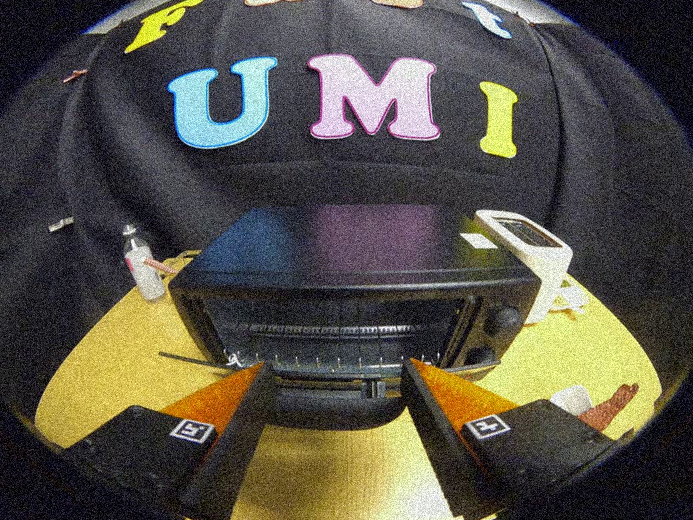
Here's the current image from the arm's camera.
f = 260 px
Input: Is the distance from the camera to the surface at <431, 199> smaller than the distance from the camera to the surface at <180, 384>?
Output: No
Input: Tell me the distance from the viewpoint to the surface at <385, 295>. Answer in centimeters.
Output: ~18.4 centimeters
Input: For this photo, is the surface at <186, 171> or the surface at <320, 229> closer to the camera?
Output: The surface at <320, 229>
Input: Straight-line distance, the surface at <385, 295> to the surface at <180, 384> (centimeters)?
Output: ~30.2 centimeters
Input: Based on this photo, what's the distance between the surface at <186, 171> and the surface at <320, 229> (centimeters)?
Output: ~53.5 centimeters
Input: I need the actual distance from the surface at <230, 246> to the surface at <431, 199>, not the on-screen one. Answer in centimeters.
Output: ~60.5 centimeters
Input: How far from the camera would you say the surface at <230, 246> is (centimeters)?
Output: ~24.9 centimeters
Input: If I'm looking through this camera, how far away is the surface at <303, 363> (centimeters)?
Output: ~27.1 centimeters
